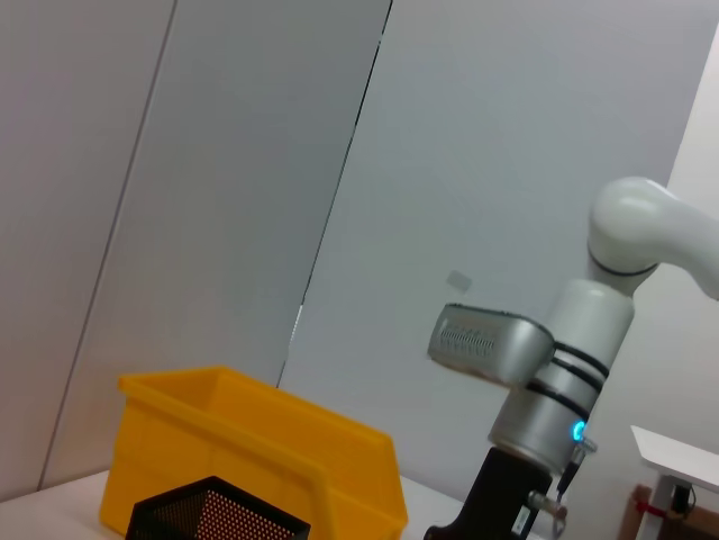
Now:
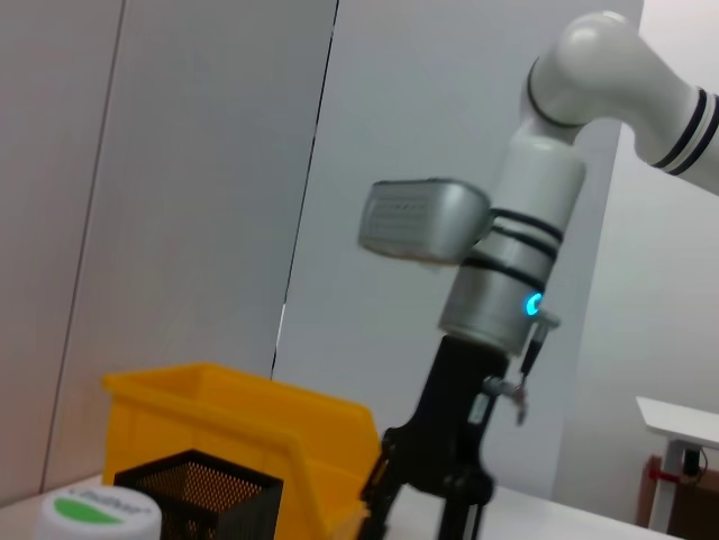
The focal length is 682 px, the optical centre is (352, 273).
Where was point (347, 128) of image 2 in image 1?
[388, 132]
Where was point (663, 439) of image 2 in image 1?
[655, 472]
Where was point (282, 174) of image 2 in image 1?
[317, 173]
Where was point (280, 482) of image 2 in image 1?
[307, 526]
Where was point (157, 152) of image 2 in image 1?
[198, 141]
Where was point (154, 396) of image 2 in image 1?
[172, 405]
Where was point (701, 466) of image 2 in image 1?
[690, 503]
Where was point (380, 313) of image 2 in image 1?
[401, 327]
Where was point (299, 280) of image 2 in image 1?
[320, 283]
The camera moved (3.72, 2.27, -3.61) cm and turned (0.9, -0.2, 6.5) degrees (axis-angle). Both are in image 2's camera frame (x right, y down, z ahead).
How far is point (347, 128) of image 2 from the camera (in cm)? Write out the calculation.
Match in image 1: (388, 132)
Lens distortion: small
Corrected for the turn = (388, 132) rotated by (-0.9, 0.2, -6.5) degrees = (375, 140)
Disparity in x = 375 − 347 = 28 px
Pixels from centre = 375 − 352 = 23 px
Depth = (focal length × move right − pixels from centre × move ahead) ÷ disparity = (682 × 3.72 − 23 × (-3.61)) ÷ 28 = (2537.04 − (-83.03)) ÷ 28 = 2620.07 ÷ 28 = 93.6 cm
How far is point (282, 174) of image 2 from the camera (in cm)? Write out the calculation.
Match in image 1: (317, 173)
Lens distortion: small
Corrected for the turn = (317, 173) rotated by (-0.9, 0.2, -6.5) degrees = (309, 188)
Disparity in x = 309 − 282 = 27 px
Pixels from centre = 309 − 352 = -43 px
Depth = (focal length × move right − pixels from centre × move ahead) ÷ disparity = (682 × 3.72 − (-43) × (-3.61)) ÷ 27 = (2537.04 − 155.23) ÷ 27 = 2381.81 ÷ 27 = 88.2 cm
